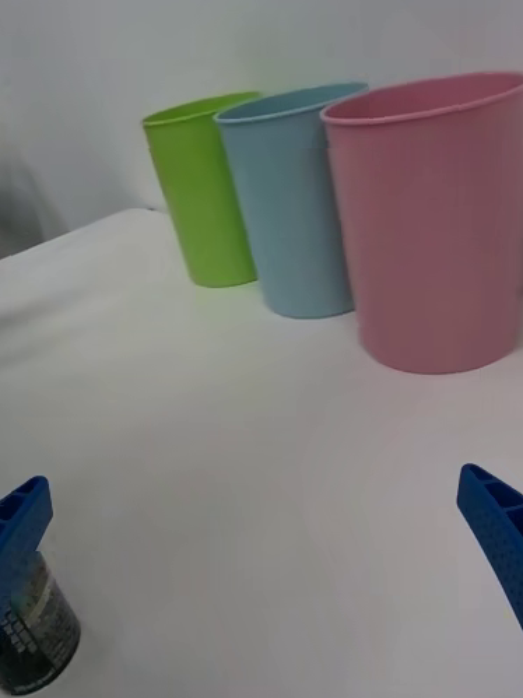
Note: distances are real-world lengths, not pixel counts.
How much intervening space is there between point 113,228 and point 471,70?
2.520ft

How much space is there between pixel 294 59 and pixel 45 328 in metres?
0.48

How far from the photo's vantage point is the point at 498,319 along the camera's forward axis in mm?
462

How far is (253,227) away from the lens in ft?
1.94

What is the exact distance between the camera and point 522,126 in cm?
39.5

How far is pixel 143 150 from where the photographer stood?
1077 millimetres

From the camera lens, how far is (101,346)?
2.172 ft

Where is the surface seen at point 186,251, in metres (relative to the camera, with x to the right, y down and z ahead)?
(-0.102, -0.133, 0.742)

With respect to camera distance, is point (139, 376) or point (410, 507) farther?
point (139, 376)

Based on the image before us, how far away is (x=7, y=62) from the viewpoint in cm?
143.0

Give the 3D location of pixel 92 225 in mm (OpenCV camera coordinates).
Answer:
(-356, -260, 1145)

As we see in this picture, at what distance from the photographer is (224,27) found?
731 millimetres

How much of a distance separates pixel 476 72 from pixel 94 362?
494 millimetres

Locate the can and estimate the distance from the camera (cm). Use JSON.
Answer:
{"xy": [20, 620], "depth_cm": 28.6}

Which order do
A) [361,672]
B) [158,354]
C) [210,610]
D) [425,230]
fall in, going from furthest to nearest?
[158,354] → [425,230] → [210,610] → [361,672]

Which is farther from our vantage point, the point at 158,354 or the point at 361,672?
the point at 158,354

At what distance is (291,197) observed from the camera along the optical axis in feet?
1.77

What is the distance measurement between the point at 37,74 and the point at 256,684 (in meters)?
1.45
